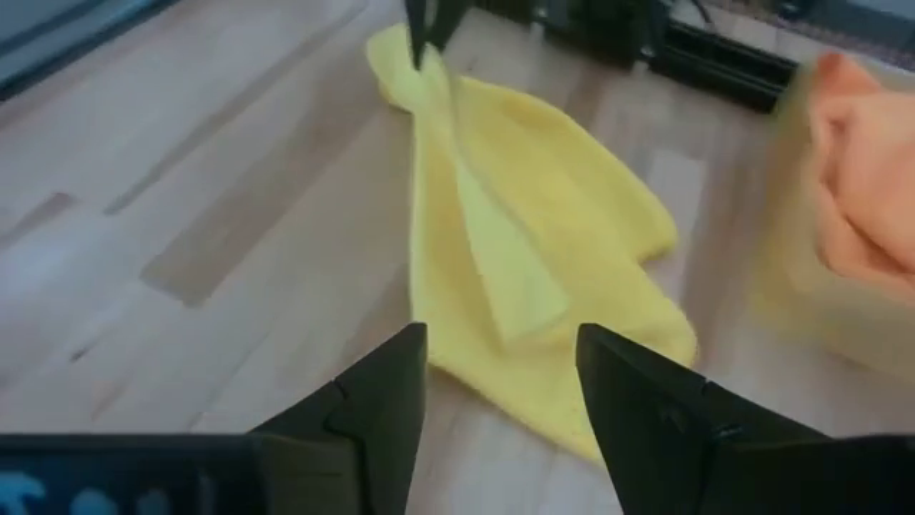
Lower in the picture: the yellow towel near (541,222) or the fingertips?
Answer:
the fingertips
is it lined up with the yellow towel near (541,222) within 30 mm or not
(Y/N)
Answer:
N
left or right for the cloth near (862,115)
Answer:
right
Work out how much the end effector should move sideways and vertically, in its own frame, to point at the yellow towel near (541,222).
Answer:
right 44 mm and down 30 mm
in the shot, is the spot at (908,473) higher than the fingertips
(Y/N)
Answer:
N
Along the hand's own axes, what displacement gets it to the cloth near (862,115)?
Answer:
right 258 mm, up 39 mm and forward 226 mm
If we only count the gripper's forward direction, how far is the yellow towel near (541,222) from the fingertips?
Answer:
207 mm
